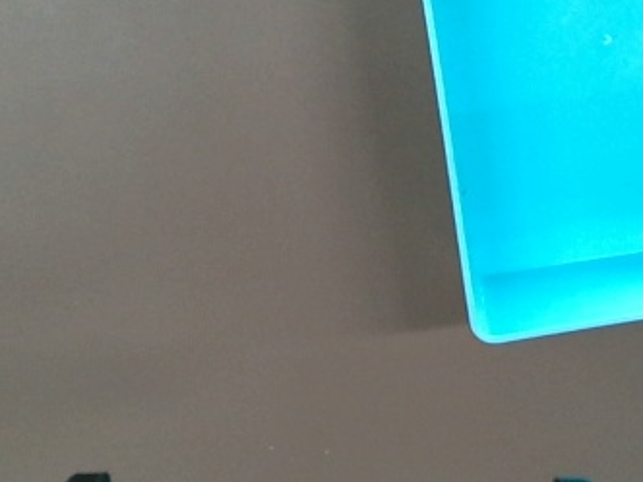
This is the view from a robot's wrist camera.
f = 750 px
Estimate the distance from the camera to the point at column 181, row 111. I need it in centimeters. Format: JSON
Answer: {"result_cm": 52.7}
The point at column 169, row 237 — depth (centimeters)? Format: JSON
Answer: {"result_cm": 55.0}
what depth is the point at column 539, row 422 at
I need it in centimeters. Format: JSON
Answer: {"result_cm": 55.7}
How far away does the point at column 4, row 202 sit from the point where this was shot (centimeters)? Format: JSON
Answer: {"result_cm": 55.6}
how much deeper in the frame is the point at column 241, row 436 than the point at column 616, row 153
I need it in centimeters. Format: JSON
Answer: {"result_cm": 8.2}
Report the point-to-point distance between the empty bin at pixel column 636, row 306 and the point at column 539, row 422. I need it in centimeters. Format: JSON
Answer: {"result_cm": 15.7}
